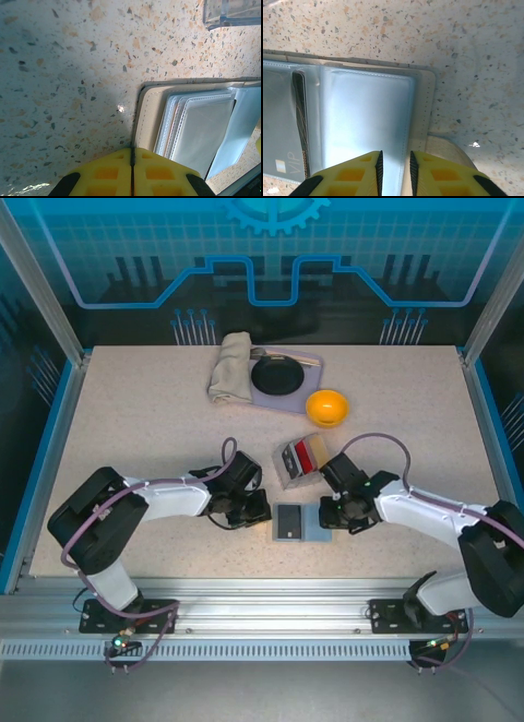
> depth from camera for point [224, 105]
10.5 cm
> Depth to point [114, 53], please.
6.5 cm
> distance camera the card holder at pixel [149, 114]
8.7 cm
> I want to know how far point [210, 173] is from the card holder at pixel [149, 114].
11.4 cm
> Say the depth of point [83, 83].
6.3 cm
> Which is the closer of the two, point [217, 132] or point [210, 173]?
Point [217, 132]
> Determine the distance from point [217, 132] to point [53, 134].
11.0 cm
